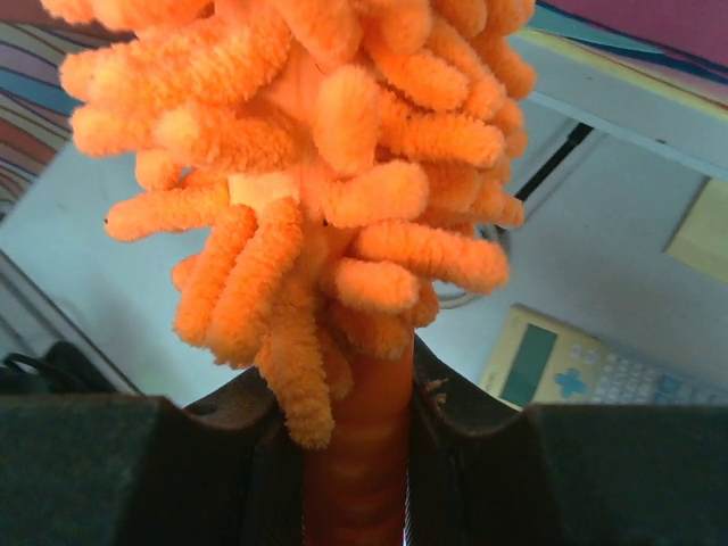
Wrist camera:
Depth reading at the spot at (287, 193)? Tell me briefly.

Estimated at 7.5 centimetres.

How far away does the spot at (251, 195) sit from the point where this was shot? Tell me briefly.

7.6 centimetres.

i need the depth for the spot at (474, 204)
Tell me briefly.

Depth: 8.7 centimetres.

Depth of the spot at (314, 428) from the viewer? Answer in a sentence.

I'd estimate 7.5 centimetres.

